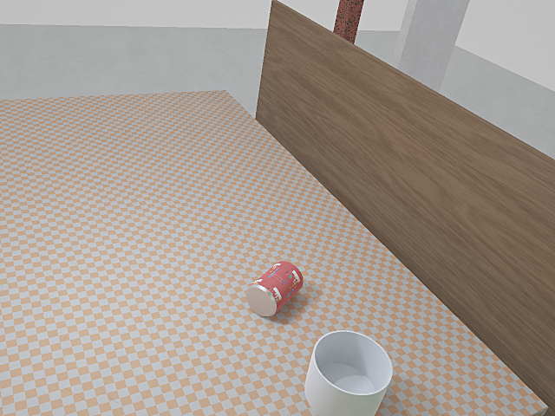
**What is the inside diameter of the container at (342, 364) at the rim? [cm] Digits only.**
13.0

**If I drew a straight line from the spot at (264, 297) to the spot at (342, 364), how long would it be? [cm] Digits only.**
19.2

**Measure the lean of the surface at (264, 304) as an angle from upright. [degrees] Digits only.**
0

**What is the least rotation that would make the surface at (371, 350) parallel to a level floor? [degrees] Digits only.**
89

